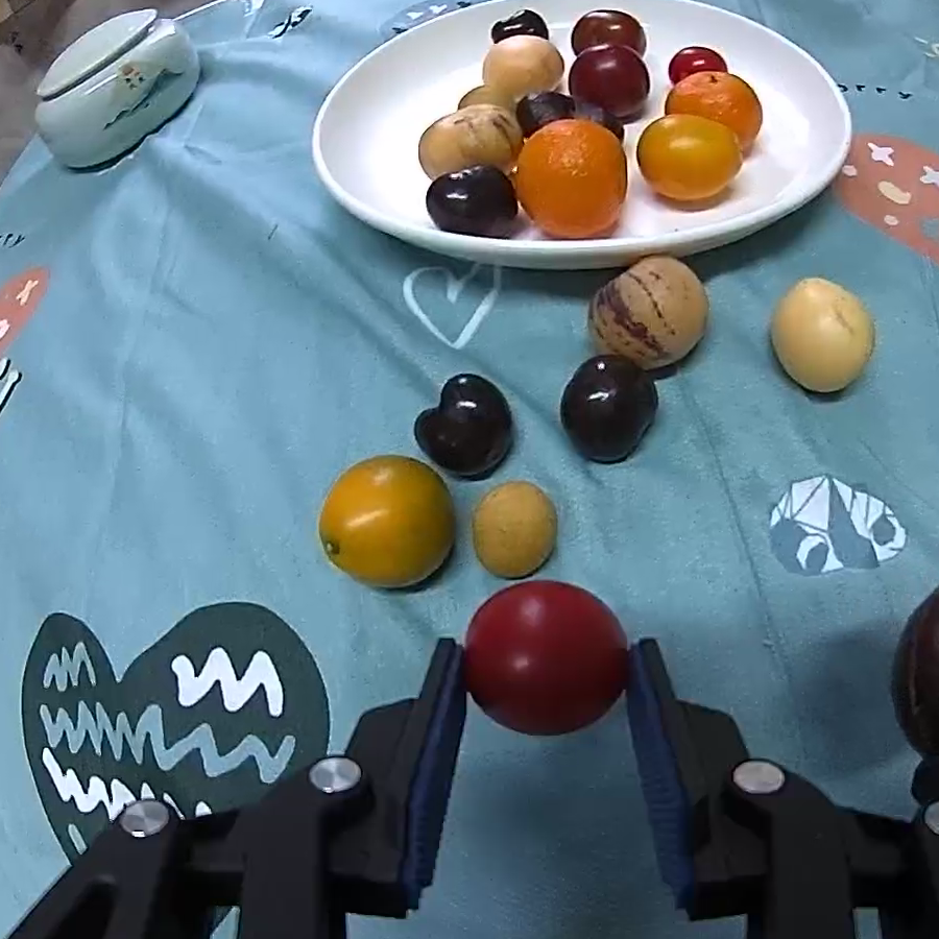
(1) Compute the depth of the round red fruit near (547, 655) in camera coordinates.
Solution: 11.4 cm
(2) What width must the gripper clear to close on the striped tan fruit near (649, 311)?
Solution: 4.0 cm
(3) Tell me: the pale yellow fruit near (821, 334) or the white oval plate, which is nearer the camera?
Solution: the pale yellow fruit
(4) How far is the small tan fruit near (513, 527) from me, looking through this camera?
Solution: 18.0 cm
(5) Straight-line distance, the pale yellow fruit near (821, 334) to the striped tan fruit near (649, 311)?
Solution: 5.7 cm
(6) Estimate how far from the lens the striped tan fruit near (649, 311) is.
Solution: 19.1 cm
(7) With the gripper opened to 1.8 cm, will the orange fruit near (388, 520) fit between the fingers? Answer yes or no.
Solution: no
